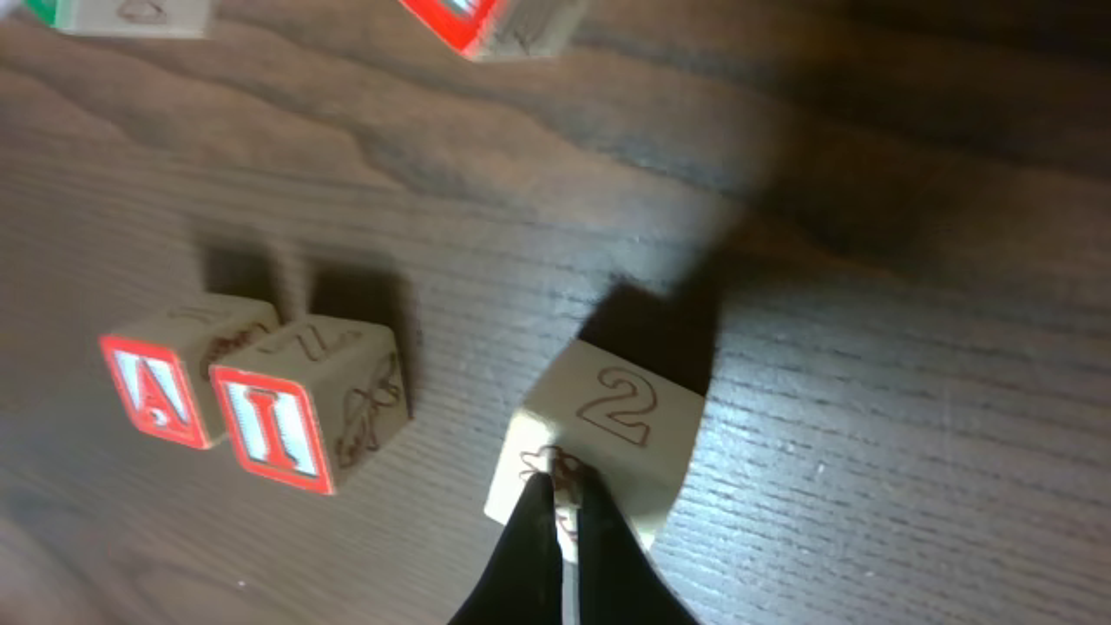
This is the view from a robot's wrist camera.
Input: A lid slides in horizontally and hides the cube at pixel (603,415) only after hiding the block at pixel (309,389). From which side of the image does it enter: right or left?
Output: left
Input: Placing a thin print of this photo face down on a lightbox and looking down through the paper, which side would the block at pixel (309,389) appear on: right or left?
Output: right
